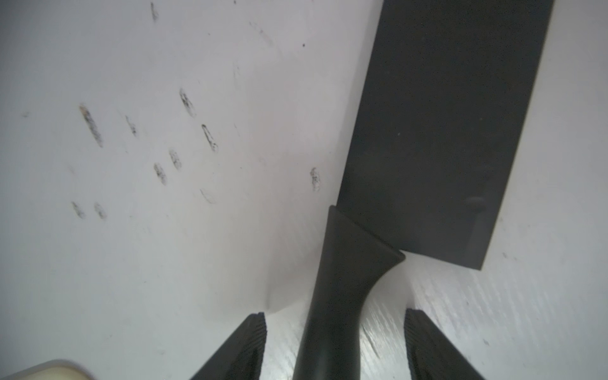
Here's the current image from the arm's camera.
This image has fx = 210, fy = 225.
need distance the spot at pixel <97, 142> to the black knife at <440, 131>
17.1 centimetres
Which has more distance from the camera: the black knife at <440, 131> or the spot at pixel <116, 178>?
the spot at pixel <116, 178>
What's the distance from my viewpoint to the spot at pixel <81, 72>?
11.3 centimetres
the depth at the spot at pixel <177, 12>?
10.6 centimetres
